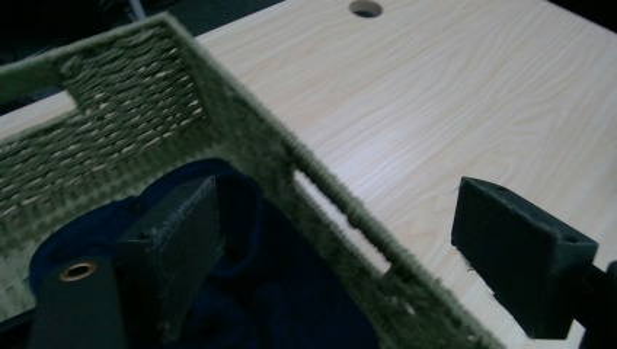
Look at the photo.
Give a pixel on the table, and its distance along the optical axis in inches. It may not be in the frame, in which case answer unknown. -> (450, 93), 14.6 inches
Assess if the dark blue cloth @ (248, 290) is at a larger distance from the camera than the point at (10, 233). True or false? It may not be in the frame, in which case answer unknown. -> false
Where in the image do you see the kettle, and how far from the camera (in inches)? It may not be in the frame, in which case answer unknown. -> unknown
